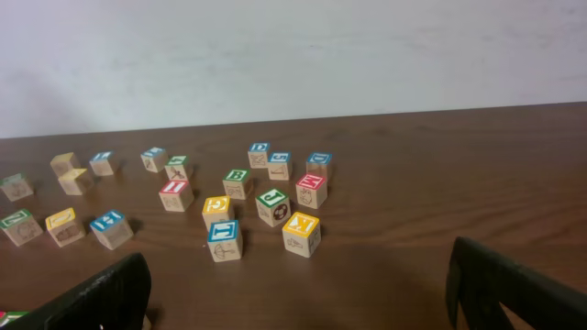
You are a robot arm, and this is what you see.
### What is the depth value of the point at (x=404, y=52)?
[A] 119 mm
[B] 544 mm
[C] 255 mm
B

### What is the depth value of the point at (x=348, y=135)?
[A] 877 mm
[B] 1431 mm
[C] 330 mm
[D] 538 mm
D

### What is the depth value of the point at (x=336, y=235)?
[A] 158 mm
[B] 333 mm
B

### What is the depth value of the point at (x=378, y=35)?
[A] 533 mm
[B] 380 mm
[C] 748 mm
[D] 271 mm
A

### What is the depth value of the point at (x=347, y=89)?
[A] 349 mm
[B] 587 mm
B

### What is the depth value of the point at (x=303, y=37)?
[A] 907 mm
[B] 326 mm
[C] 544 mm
C

